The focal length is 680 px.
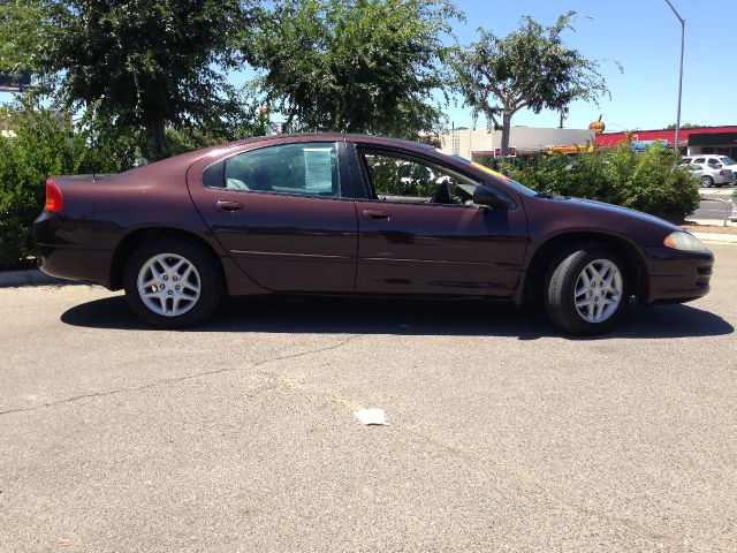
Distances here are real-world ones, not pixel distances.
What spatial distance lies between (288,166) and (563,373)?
262 cm

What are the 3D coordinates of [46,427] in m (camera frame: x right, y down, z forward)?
(-1.68, 0.79, 3.57)

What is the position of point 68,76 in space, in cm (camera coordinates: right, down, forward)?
(-392, -261, 895)

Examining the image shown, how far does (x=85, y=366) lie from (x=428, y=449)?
8.14 feet

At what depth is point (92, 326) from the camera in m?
5.56

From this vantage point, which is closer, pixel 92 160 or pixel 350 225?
pixel 350 225

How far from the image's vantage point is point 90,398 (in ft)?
13.1

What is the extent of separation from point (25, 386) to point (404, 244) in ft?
9.10

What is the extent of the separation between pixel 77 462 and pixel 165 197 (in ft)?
8.46

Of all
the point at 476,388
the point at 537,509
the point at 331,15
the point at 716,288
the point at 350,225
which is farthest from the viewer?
the point at 331,15

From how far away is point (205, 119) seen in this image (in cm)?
996

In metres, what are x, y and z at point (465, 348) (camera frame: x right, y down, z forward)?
(0.72, 0.54, 5.09)

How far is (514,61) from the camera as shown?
25.8 metres

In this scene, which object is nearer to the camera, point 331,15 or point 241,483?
point 241,483

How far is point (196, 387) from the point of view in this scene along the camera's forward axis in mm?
4172

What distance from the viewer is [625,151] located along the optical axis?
14203 mm

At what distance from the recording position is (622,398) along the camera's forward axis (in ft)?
13.5

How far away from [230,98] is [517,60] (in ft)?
59.0

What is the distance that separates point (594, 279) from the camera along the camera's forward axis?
5.38 meters

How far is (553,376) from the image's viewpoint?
449 centimetres

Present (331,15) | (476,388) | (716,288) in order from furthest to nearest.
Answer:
(331,15), (716,288), (476,388)

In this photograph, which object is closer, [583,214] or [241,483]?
[241,483]

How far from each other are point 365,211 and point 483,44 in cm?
2333
